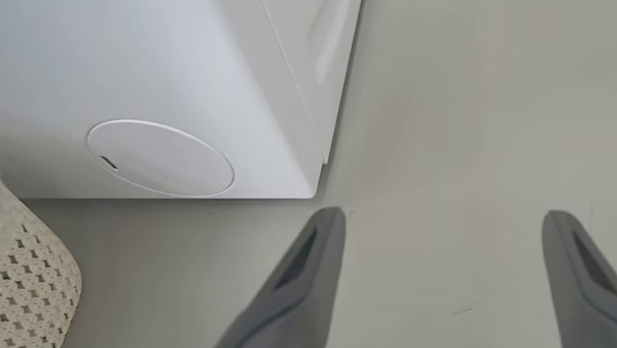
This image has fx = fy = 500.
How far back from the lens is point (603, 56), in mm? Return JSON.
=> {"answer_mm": 453}
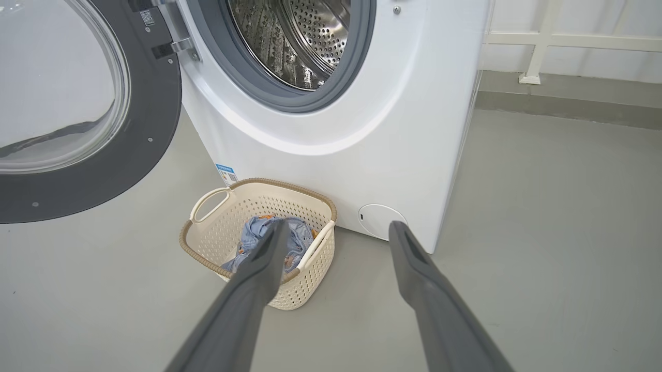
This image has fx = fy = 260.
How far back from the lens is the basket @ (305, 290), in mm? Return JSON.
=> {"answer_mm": 433}
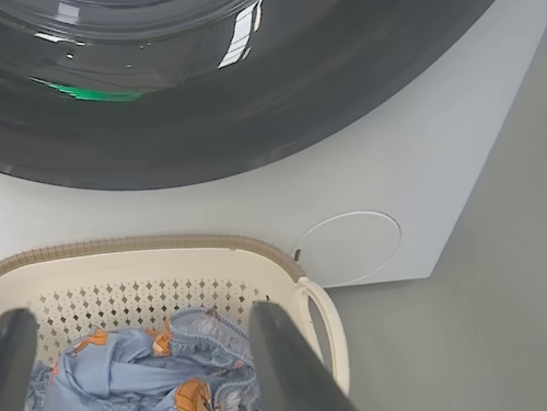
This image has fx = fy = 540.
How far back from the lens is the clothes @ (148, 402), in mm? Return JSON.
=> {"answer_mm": 405}
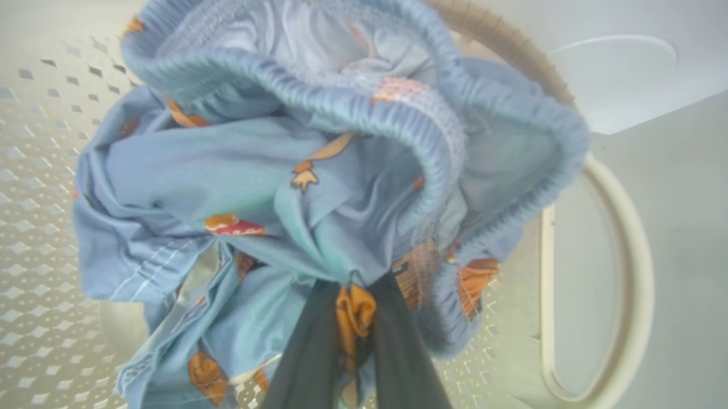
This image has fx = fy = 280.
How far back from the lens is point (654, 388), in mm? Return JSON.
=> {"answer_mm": 248}
